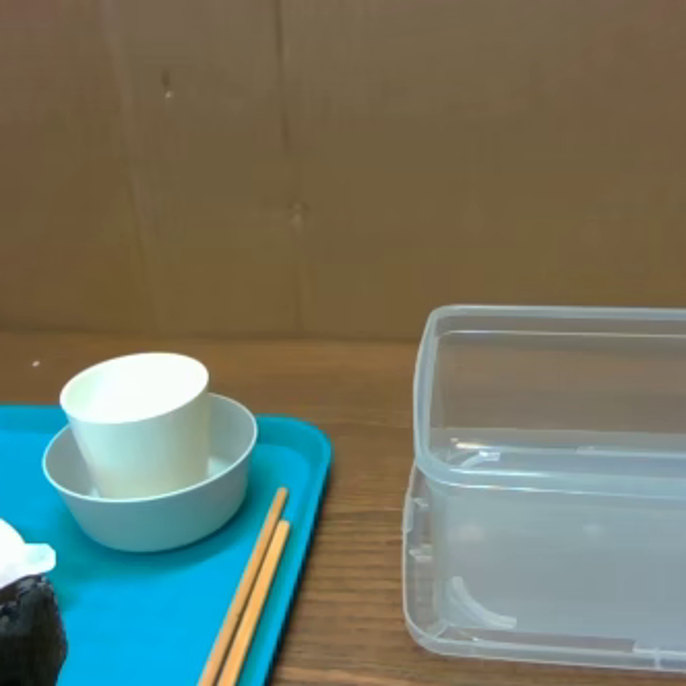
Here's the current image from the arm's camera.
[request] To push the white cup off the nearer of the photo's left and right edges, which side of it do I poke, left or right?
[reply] Right
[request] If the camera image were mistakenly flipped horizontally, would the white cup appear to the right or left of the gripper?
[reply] Right
